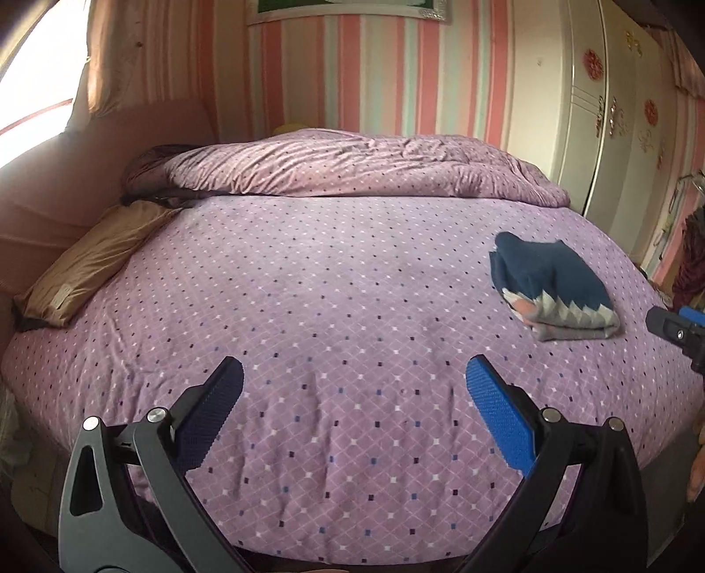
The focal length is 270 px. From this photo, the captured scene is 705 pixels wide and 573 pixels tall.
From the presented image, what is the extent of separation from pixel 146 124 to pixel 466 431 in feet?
5.799

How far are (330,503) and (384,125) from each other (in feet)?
6.318

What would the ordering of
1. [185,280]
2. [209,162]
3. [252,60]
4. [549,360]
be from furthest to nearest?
[252,60]
[209,162]
[185,280]
[549,360]

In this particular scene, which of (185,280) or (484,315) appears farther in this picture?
(185,280)

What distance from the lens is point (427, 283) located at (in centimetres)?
55.2

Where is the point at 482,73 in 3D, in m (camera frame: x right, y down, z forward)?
(0.898, -1.442, 1.300)

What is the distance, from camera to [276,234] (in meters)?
0.728

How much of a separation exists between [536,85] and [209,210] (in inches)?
76.21

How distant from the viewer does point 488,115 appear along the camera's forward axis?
1493 mm

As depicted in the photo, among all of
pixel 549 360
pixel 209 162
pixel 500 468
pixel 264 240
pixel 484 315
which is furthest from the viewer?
pixel 209 162

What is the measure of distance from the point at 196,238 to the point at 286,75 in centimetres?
142.1

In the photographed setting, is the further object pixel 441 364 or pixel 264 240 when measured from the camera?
pixel 264 240

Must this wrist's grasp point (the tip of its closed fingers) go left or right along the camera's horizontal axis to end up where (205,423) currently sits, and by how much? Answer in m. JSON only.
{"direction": "left", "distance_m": 0.050}

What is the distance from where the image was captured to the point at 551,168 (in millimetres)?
1145

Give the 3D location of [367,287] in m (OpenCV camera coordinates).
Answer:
(0.029, 0.010, 0.535)

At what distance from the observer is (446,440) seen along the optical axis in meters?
0.291

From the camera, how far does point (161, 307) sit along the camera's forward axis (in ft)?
1.536

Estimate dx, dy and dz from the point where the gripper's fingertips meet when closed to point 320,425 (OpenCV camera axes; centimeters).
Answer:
(-4.0, 14.9, 18.4)

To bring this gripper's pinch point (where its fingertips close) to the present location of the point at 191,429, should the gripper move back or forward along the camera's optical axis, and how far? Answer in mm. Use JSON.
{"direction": "back", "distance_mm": 65}

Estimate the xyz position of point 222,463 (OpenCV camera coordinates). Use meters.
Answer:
(-0.166, 0.231, 0.263)

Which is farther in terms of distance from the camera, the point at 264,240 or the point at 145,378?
the point at 264,240

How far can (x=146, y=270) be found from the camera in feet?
1.958

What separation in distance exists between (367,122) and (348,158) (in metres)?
0.911

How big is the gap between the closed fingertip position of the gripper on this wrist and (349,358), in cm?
27.8

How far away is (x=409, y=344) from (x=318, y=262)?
292 millimetres

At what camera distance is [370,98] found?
4.937 feet

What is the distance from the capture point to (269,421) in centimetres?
31.5
